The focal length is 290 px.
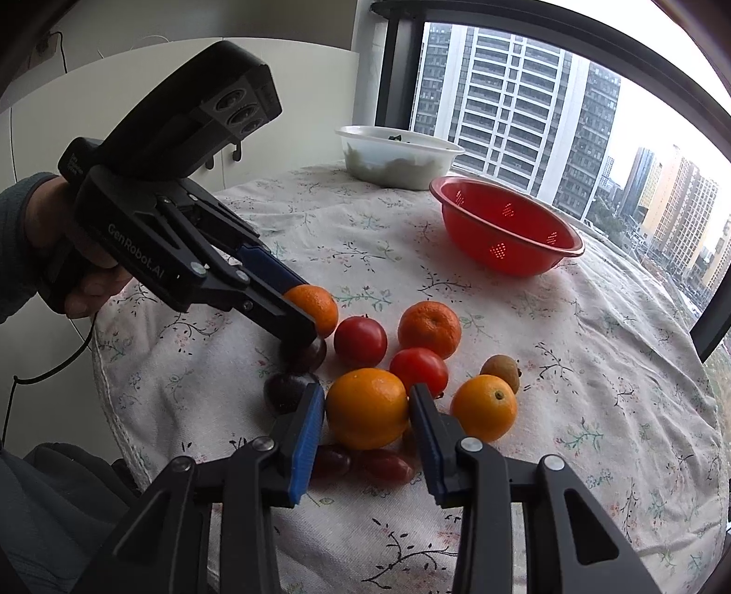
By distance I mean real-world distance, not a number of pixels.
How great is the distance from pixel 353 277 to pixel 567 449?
8.16 inches

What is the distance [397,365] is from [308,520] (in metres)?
0.09

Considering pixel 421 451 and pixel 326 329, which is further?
pixel 326 329

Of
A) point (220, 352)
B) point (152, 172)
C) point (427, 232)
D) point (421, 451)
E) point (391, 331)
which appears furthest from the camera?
point (427, 232)

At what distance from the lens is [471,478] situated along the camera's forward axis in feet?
0.20

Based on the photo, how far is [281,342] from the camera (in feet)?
0.55

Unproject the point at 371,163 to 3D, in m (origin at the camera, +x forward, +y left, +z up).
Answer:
(0.412, -0.009, 0.209)

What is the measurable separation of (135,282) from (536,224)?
1.537ft

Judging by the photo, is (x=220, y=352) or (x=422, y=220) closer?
(x=220, y=352)

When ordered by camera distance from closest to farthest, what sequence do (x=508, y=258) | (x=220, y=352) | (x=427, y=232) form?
(x=220, y=352) < (x=508, y=258) < (x=427, y=232)

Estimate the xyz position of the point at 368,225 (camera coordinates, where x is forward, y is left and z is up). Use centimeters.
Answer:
(31.5, -0.3, 8.1)

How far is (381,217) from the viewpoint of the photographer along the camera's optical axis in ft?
1.10

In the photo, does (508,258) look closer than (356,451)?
No

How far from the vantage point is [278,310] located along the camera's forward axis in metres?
0.14

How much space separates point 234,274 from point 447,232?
26.8 cm

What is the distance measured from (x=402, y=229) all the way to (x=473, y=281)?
0.346 feet

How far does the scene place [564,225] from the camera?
0.956 ft

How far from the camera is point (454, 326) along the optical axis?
0.16 meters

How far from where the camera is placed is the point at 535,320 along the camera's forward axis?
0.22m

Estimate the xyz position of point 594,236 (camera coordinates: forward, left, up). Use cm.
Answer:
(46.6, -49.9, 14.4)

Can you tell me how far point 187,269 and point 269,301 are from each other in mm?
49

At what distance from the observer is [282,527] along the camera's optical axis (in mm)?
85

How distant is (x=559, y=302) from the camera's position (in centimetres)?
24.4
